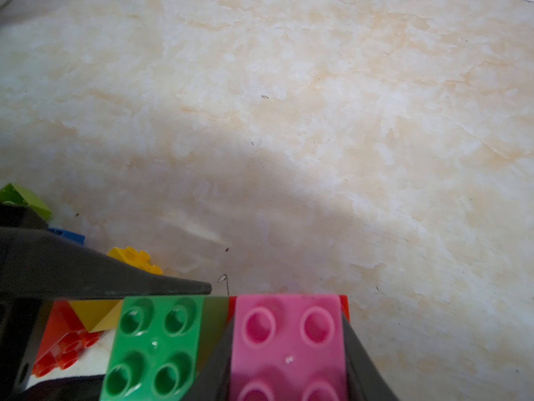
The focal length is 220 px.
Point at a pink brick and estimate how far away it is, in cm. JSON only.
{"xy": [288, 358], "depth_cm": 6.2}
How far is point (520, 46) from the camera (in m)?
0.28
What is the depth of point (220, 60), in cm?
27.3
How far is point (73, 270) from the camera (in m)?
0.09
